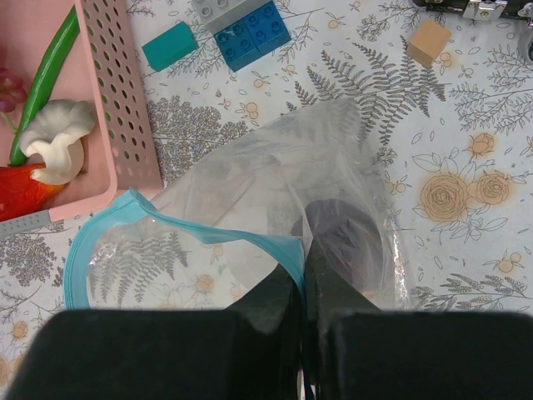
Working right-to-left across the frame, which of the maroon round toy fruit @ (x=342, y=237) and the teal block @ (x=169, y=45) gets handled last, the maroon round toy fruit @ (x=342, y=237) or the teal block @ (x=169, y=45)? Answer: the teal block
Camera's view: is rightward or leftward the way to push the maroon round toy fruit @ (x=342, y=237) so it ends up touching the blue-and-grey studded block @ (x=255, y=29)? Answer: leftward
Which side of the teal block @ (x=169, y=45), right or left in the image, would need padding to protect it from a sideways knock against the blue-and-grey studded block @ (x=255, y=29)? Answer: right
